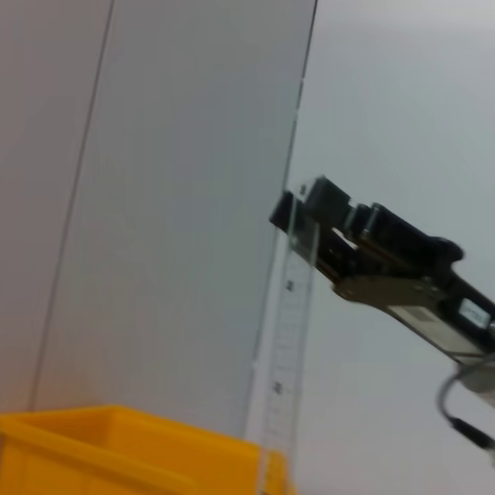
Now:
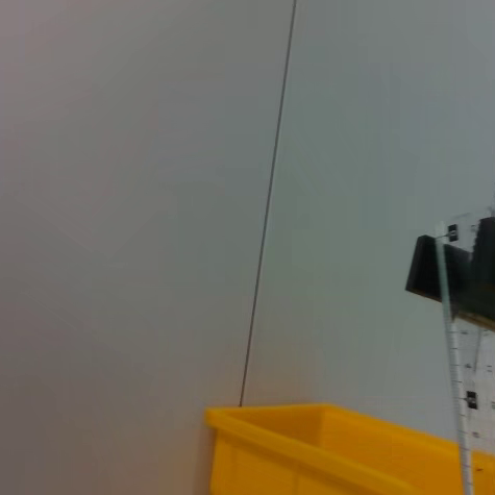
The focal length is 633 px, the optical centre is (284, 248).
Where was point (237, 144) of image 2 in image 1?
[45, 154]
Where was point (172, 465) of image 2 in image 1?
out of view
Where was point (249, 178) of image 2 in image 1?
[56, 188]
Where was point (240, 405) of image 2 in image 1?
[30, 410]
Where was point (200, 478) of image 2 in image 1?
out of view
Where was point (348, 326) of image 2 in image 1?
[143, 332]
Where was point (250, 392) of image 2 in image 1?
[41, 397]
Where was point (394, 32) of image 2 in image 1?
[204, 61]
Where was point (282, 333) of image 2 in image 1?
[78, 340]
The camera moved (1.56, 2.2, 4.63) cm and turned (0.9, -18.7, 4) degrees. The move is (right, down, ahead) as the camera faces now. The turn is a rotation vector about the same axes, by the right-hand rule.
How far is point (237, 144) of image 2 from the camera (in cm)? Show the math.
Match in image 1: (45, 154)
Lens distortion: small
Corrected for the turn = (45, 154) rotated by (-0.9, 18.7, -4) degrees = (257, 179)
Shift in y = 179 - 144 = 35 px
Pixels from centre = 179 - 248 = -69 px
Depth = (focal length * move down - pixels from centre * move ahead) / shift = (633 * 2.2 - (-69) * 4.63) / 35 = (1392.6 - (-319.47)) / 35 = 1712.07 / 35 = 48.9 cm
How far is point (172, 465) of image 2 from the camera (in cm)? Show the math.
Match in image 1: out of view, so can't triangulate
Depth: about 46.5 cm
